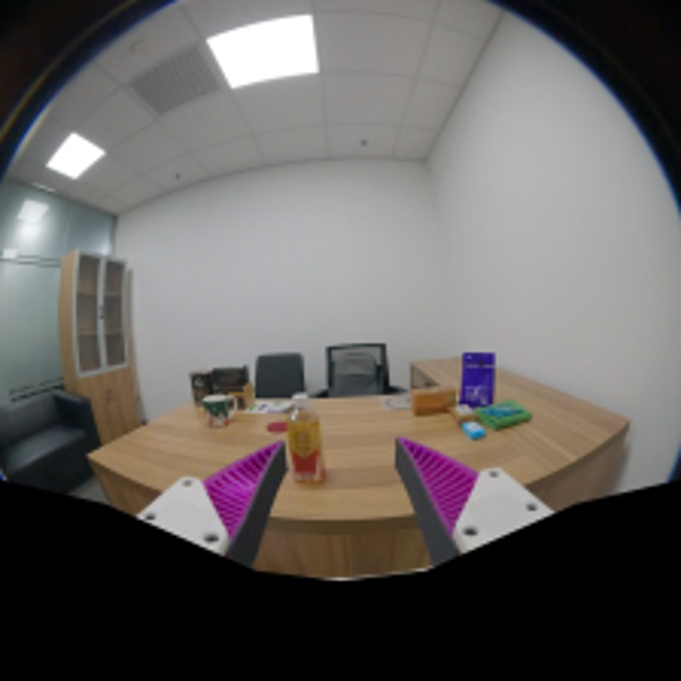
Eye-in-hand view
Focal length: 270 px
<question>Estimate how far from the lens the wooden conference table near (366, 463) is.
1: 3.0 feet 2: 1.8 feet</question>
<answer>2</answer>
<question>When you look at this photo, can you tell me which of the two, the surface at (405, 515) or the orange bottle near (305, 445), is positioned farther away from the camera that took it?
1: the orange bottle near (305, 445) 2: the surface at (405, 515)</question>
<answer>1</answer>
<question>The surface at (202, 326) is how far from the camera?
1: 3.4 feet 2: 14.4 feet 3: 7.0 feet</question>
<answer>3</answer>
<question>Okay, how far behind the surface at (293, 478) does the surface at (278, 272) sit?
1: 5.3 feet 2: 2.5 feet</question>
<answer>1</answer>
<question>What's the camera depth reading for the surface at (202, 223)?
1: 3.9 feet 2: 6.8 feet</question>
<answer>2</answer>
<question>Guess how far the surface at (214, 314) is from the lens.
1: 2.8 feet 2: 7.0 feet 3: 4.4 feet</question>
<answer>2</answer>
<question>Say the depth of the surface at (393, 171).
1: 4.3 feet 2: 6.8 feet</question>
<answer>2</answer>
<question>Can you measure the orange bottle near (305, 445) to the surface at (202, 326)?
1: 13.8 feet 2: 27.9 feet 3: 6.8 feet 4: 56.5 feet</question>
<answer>3</answer>
